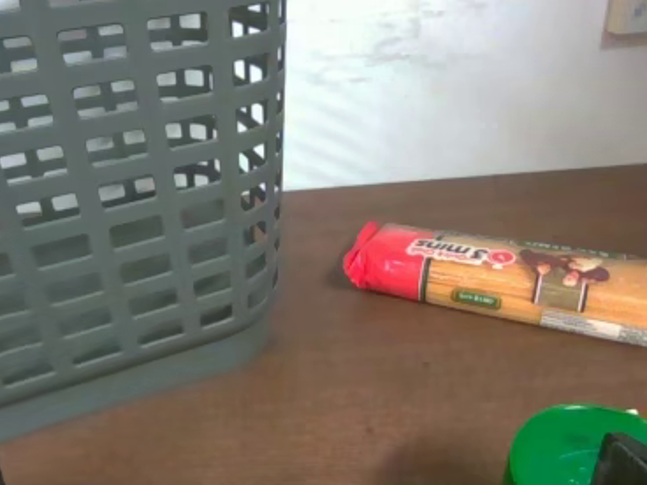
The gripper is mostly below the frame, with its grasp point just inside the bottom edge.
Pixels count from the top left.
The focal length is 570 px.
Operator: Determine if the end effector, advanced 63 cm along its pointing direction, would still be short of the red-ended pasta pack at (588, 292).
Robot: No
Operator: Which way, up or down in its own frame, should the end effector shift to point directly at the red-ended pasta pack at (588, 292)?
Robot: Down
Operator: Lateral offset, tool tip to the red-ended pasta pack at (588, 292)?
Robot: Right by 185 mm
